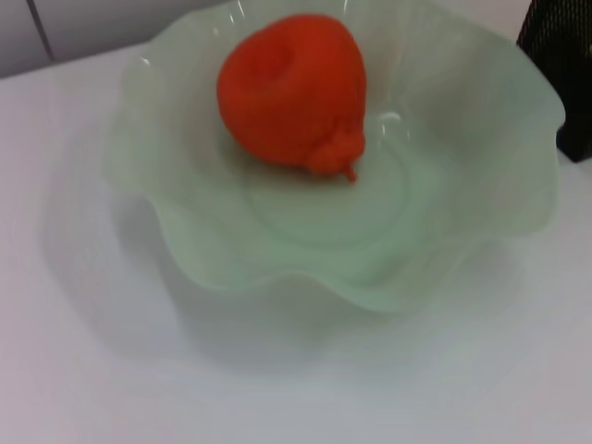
Q: Depth to pixel (84, 381), please.
(a) 40.4 inches
(b) 9.4 inches
(c) 19.5 inches
A: b
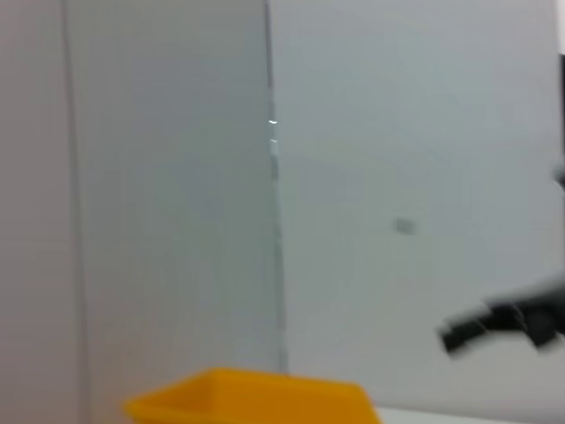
Q: Depth to the trash can at (265, 414), please.
(a) 25.6 inches
(b) 17.6 inches
A: a
